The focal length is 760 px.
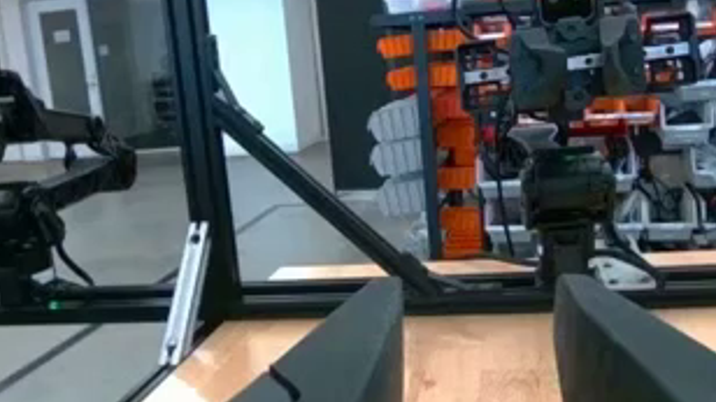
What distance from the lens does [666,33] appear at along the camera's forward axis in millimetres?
584

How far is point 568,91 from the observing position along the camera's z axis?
0.576 m

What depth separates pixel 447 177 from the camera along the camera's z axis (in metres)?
2.904

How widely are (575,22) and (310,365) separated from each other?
558mm

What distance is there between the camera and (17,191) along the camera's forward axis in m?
0.860

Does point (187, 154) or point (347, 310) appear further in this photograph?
point (187, 154)

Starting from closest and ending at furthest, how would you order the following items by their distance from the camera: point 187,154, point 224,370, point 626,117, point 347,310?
point 347,310
point 224,370
point 187,154
point 626,117

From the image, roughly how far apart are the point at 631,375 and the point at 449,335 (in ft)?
2.122

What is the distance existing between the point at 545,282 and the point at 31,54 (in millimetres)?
4859

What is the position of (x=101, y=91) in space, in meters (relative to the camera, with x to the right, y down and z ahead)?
(-1.626, -0.701, 4.931)

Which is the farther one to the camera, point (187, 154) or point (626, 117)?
point (626, 117)

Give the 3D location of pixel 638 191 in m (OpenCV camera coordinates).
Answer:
(0.897, -0.030, 2.358)

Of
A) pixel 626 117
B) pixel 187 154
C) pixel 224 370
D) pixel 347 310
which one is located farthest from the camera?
pixel 626 117

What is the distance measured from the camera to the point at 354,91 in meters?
4.406

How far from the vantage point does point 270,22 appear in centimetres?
481.9

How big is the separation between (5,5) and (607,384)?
213.68 inches

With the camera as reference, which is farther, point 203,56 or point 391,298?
point 203,56

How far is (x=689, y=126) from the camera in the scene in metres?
2.214

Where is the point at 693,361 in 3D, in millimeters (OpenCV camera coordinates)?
(35, 16, 76)

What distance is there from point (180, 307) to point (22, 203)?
0.251 metres

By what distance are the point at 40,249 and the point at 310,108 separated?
4105 mm

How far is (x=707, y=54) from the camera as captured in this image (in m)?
2.176

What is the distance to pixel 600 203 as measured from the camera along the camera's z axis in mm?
709
